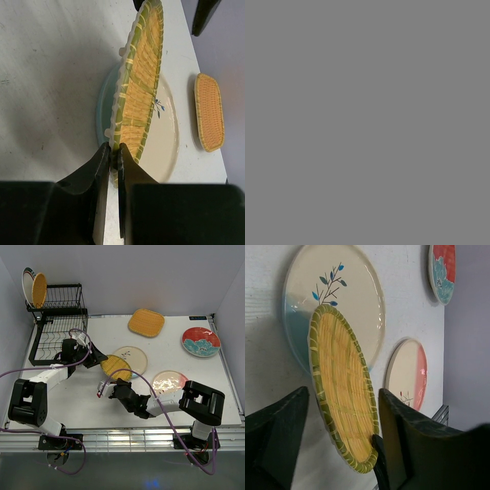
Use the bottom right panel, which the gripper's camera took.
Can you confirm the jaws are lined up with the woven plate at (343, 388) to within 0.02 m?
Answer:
no
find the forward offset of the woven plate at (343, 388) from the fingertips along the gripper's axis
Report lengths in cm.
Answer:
2.8 cm
